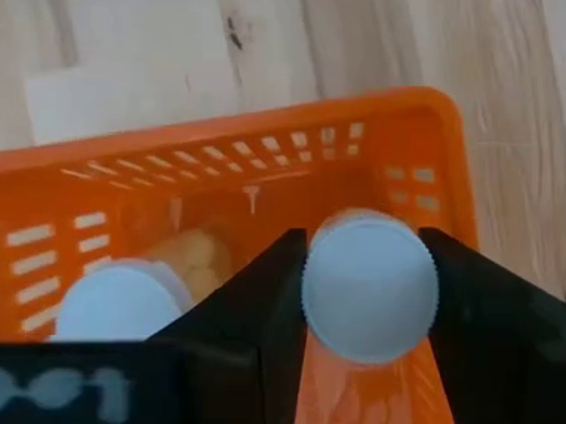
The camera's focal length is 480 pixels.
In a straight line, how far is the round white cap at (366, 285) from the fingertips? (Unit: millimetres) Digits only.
22
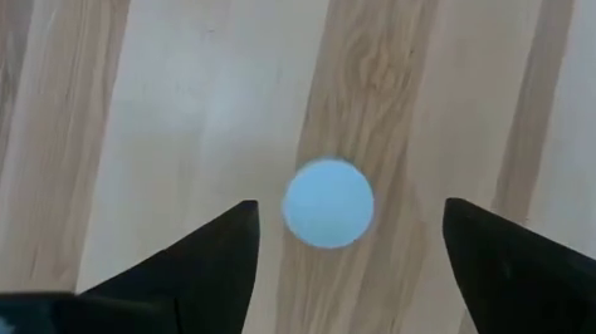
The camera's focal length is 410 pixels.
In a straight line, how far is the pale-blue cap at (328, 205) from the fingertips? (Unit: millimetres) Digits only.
15
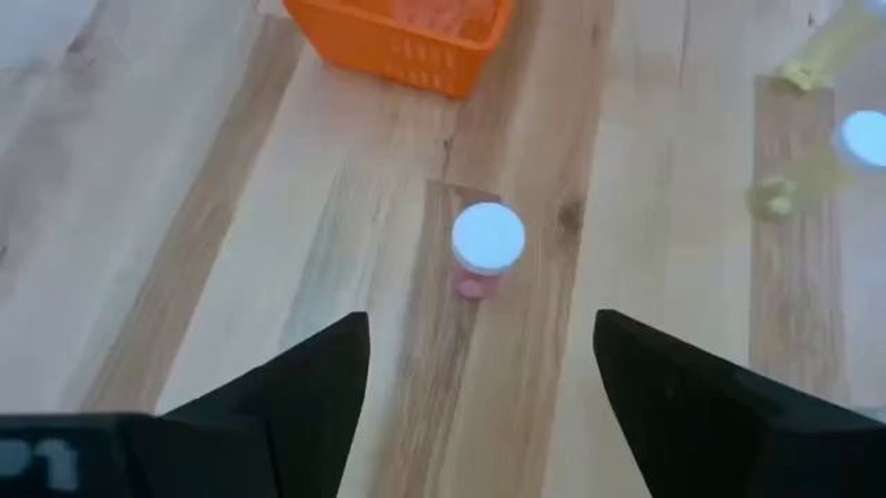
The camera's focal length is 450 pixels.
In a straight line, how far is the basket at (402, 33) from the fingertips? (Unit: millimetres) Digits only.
164
